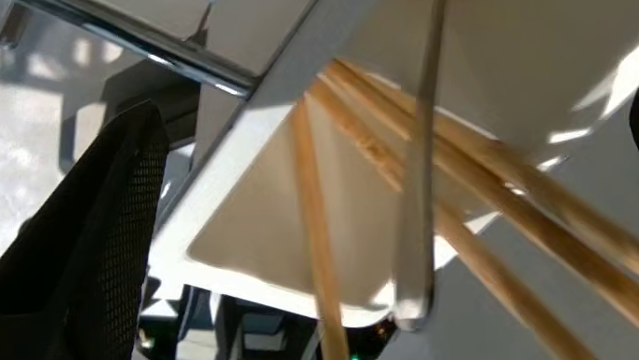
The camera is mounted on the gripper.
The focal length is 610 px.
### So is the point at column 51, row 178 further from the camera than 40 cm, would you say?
Yes

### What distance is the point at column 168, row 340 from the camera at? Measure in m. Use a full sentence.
The z-distance from the camera to the point at column 168, row 340 is 0.844 m.

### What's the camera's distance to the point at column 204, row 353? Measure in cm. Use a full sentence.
The z-distance from the camera to the point at column 204, row 353 is 121.8 cm.

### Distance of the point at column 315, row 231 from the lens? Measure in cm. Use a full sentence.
The z-distance from the camera to the point at column 315, row 231 is 18.5 cm.

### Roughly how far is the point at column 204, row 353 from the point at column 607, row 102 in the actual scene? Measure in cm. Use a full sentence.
The direct distance between the point at column 204, row 353 and the point at column 607, row 102 works out to 117.5 cm.

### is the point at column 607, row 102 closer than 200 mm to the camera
Yes

